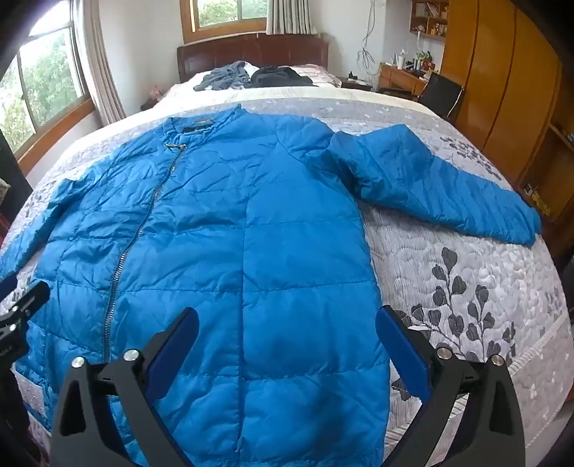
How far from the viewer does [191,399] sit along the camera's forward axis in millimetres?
117

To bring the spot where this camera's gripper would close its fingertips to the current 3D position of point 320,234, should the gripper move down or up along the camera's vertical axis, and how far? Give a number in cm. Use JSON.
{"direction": "up", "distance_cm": 4.4}

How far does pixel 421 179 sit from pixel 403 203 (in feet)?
0.219

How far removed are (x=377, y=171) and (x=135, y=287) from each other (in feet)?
0.881

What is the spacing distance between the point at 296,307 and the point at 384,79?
297.8 cm

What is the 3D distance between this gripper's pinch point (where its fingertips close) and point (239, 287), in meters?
0.053

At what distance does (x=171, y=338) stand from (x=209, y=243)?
0.390 ft

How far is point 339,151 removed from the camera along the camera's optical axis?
23.0 centimetres

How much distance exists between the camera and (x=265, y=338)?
14.5 cm

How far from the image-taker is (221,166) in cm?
26.9

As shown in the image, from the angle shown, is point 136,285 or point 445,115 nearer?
point 136,285

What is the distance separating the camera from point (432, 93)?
120.1 centimetres

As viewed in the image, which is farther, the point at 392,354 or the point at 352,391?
the point at 352,391

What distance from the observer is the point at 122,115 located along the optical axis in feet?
4.696

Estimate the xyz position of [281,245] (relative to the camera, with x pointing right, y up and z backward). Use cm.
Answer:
(-0.4, -0.1, -18.7)

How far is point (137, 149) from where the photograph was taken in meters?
0.317

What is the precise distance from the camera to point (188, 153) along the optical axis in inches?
11.61

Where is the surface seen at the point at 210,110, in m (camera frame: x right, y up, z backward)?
(-0.182, 0.320, -0.437)

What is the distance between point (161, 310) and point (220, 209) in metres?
0.116

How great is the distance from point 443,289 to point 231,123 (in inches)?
15.55

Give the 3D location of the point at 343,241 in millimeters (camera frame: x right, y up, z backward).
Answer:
(49, 2, -187)

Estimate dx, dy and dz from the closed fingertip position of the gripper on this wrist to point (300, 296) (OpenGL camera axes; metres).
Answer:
(0.009, -0.003, -0.032)

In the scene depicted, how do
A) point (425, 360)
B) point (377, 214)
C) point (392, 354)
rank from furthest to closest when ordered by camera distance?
1. point (377, 214)
2. point (392, 354)
3. point (425, 360)

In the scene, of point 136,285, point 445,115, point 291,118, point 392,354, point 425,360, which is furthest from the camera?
point 445,115

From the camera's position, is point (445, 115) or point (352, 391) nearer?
point (352, 391)

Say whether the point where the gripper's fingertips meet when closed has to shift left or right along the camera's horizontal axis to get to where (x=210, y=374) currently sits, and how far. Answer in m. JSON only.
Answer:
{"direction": "left", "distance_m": 0.055}

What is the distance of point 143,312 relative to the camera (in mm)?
153
